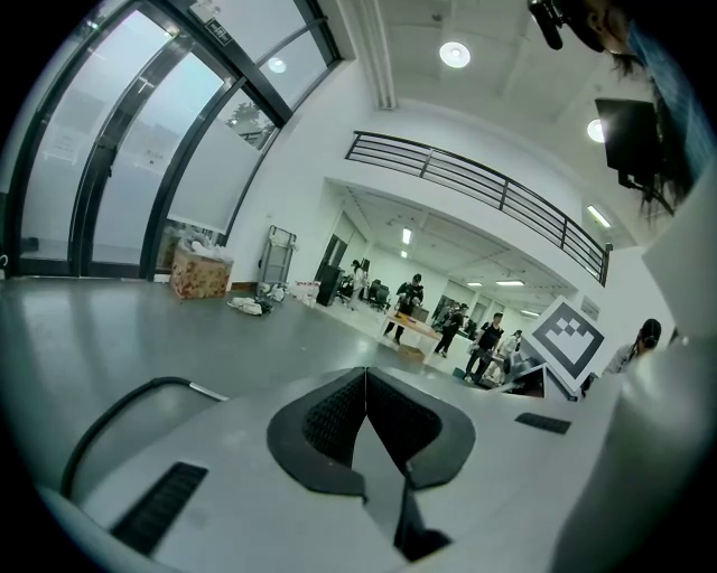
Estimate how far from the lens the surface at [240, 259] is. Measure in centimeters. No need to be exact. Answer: 203 centimeters
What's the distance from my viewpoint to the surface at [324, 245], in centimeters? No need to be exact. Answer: 408 centimeters
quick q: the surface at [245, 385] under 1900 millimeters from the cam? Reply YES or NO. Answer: YES
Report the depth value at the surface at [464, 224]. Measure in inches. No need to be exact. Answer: 98 inches
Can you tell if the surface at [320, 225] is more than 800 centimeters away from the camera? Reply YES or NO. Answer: NO
